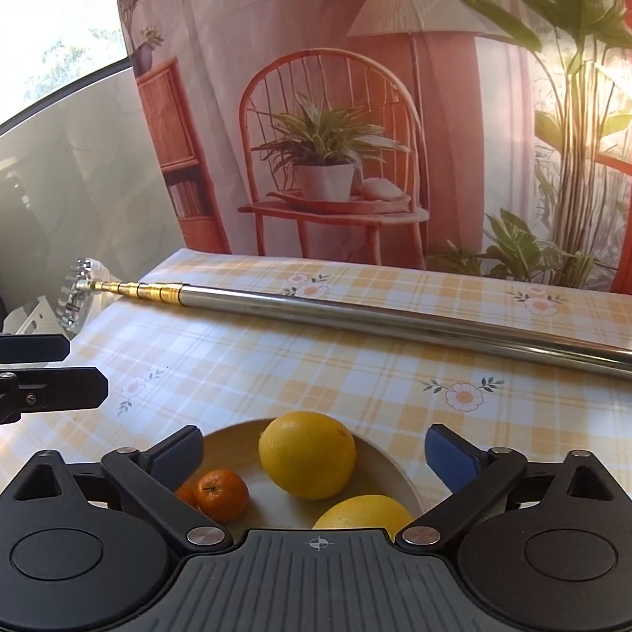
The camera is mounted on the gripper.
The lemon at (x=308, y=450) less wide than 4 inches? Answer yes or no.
Yes.
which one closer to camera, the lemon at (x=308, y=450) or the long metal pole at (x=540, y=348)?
lemon
